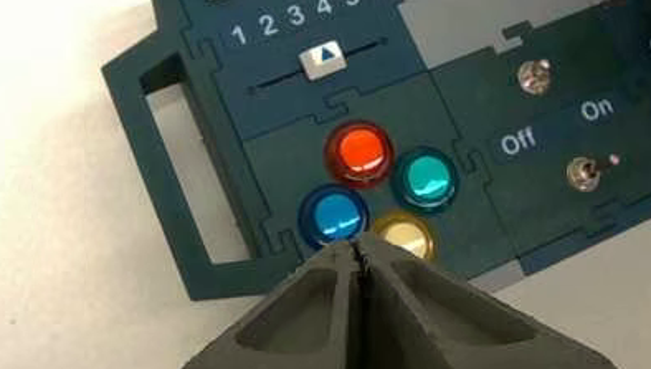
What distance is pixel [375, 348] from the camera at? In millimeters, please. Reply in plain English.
About 122 millimeters.
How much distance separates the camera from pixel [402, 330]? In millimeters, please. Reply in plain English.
101 millimeters or so.
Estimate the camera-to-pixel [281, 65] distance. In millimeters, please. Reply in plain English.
About 339 millimeters.
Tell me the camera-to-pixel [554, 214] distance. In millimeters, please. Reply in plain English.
Estimated at 345 millimeters.
